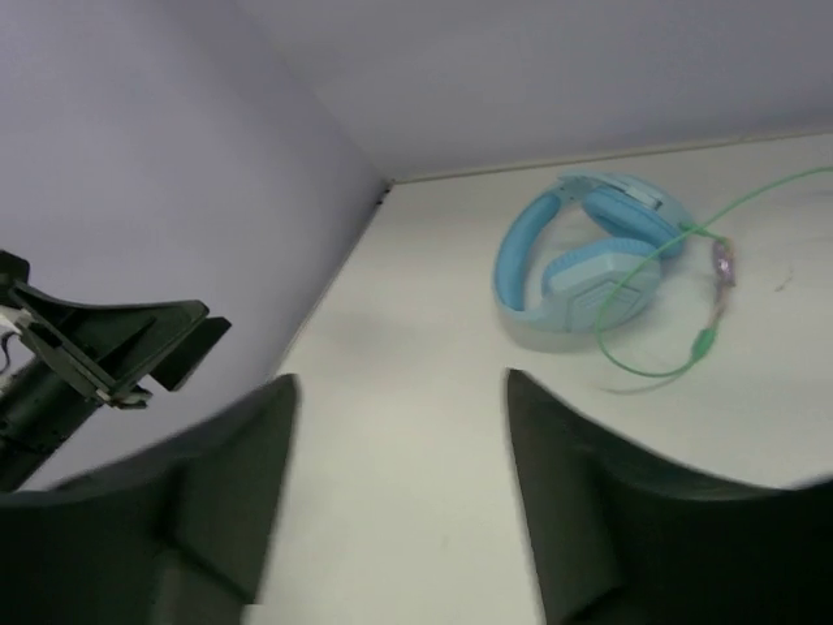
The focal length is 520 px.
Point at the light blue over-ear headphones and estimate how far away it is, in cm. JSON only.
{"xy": [641, 215], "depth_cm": 47.1}
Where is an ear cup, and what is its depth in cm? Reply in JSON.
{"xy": [608, 207], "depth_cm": 49.2}
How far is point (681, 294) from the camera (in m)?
0.495
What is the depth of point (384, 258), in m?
0.839
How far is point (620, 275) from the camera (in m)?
0.443
